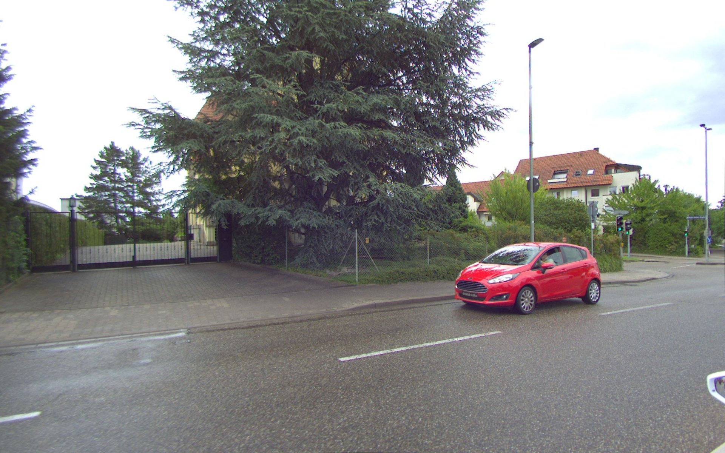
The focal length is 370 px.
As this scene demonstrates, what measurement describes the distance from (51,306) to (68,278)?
3.38m

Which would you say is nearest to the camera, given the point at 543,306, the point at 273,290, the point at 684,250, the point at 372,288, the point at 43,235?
the point at 543,306

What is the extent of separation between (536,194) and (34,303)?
2375 centimetres

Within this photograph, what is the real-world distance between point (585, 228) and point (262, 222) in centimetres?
1510

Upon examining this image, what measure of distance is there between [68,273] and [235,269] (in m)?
4.80

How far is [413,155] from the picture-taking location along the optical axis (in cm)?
1387

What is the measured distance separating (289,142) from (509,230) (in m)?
10.4

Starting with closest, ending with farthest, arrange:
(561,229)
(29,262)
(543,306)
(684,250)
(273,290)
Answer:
1. (543,306)
2. (273,290)
3. (29,262)
4. (561,229)
5. (684,250)

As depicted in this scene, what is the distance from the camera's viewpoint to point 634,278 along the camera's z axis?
14.8 meters

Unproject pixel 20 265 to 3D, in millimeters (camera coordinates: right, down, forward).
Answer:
(-9700, 982, 10475)

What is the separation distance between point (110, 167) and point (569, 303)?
58.5 m

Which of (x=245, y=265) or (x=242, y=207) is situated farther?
(x=245, y=265)

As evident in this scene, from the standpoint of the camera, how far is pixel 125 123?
37.9ft

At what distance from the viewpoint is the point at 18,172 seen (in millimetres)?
8584

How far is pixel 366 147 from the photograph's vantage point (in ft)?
41.2

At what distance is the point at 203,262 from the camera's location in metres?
13.6

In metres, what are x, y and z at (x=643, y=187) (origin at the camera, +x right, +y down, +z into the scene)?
(32.32, -4.62, 43.24)

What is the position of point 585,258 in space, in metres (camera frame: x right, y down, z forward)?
(5.33, 0.67, 9.00)

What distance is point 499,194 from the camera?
22.8 m

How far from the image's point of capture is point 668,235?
40.3 meters

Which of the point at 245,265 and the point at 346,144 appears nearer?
the point at 346,144

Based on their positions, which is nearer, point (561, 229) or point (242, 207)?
point (242, 207)

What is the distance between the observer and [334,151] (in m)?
10.7
